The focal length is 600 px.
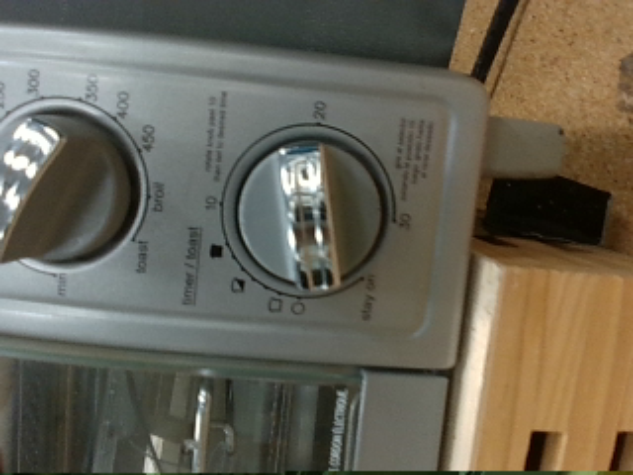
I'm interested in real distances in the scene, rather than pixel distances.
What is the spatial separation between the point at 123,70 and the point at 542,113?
191 mm

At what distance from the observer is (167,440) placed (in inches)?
6.53

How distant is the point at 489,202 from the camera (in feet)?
1.004

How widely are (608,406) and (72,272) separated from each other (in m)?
0.144

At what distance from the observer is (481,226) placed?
0.818ft

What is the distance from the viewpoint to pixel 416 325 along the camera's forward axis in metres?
0.157

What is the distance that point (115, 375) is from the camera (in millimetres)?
161

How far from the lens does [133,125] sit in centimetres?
14.6

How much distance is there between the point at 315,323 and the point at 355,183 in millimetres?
38

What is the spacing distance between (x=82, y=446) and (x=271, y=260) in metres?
0.076

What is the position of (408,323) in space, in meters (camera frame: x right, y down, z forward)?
(0.021, 0.023, 0.157)

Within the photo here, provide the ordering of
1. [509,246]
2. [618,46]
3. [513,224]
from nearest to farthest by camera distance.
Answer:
[509,246], [618,46], [513,224]

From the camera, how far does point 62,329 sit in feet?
0.506

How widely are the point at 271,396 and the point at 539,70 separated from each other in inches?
7.76

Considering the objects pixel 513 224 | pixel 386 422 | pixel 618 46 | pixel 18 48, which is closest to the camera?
pixel 18 48

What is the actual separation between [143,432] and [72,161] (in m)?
0.076

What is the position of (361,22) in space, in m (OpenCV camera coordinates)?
(0.022, -0.137, 0.388)

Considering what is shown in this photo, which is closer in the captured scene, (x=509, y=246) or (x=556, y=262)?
(x=556, y=262)

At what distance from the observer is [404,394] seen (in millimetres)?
162

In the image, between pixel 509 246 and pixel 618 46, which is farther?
pixel 618 46

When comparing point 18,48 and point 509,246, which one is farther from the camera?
point 509,246

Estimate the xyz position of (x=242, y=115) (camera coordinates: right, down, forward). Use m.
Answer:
(-0.020, -0.029, 0.147)

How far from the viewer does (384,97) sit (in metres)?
0.149
